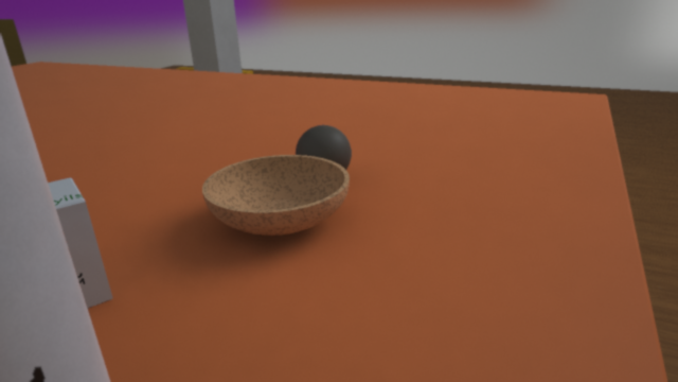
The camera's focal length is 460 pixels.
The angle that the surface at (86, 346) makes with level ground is 90°.
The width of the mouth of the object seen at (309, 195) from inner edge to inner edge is 7.9 cm.
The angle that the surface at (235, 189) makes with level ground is 50°.
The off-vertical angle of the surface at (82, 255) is 0°.
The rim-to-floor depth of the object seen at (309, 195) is 2.3 cm.
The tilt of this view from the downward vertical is 66°.
